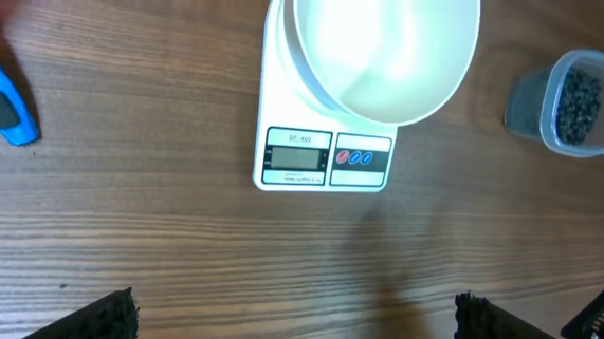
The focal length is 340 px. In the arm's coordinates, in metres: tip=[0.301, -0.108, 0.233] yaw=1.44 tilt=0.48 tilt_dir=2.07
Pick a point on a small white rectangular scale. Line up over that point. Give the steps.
Small white rectangular scale: at (325, 152)
Where the gripper would land: (200, 181)
Offset right in the picture ≈ 0.119 m
Offset up in the picture ≈ 0.026 m
Picture right, in the arm's axes = (cos(yaw), sin(yaw)) = (cos(1.44), sin(1.44)) = (0.130, 0.991)
Picture up, in the arm's axes = (-sin(yaw), cos(yaw)) = (-0.991, 0.130)
Move = offset right × picture right + offset up × picture up = 0.119 × (0.130, 0.991) + 0.026 × (-0.991, 0.130) = (-0.010, 0.121) m
New position = tip + move = (0.301, -0.108) + (-0.010, 0.121) = (0.291, 0.013) m
Distance to move = √((-0.010)² + 0.121²) = 0.121 m
Lined up already (within 0.02 m)? 0.121 ≥ 0.02, so no
